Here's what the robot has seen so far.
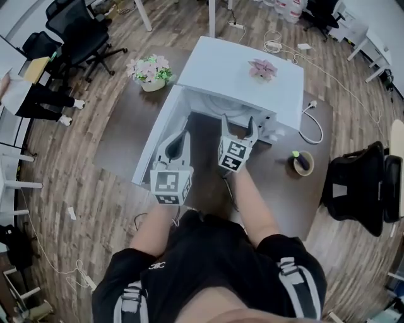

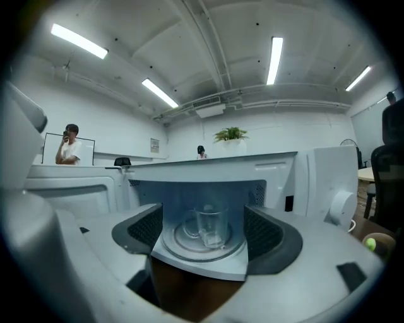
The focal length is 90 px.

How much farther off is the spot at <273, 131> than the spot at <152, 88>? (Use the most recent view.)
Approximately 0.87 meters

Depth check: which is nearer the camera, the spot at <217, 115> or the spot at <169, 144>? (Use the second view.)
The spot at <217, 115>

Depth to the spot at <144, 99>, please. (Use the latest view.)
Approximately 2.53 meters

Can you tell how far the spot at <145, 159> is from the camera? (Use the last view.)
Approximately 3.27 meters

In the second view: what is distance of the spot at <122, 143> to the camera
Approximately 2.40 meters

